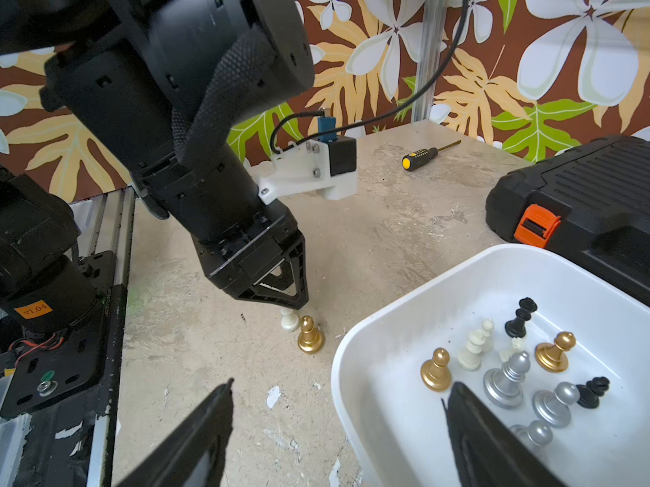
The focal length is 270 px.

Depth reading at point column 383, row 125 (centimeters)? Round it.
around 75 cm

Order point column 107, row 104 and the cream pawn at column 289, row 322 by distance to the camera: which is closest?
point column 107, row 104

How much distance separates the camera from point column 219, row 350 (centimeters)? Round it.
around 29 cm

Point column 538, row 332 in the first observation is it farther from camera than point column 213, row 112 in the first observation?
yes

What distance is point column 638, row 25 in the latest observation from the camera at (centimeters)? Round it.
around 37 cm

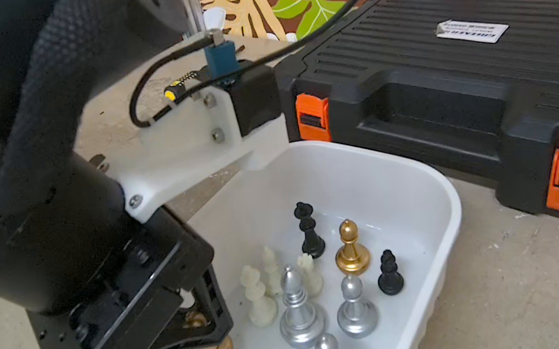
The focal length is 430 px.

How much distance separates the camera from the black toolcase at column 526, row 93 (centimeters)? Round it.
around 31 cm

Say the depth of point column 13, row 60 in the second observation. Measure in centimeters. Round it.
around 11 cm

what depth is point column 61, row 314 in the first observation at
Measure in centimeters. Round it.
around 29 cm

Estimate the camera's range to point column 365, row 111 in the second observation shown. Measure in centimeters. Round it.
around 37 cm

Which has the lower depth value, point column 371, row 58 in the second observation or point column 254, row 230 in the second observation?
point column 254, row 230 in the second observation

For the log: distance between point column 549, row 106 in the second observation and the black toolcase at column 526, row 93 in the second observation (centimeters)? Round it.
around 2 cm

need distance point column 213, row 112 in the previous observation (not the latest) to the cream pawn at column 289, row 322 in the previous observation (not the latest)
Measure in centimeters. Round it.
around 21 cm

